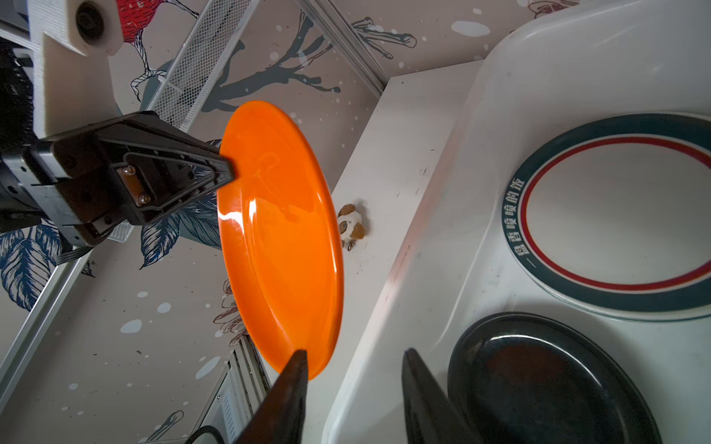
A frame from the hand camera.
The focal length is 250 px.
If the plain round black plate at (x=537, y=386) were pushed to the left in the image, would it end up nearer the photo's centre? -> yes
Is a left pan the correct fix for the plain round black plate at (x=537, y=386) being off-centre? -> no
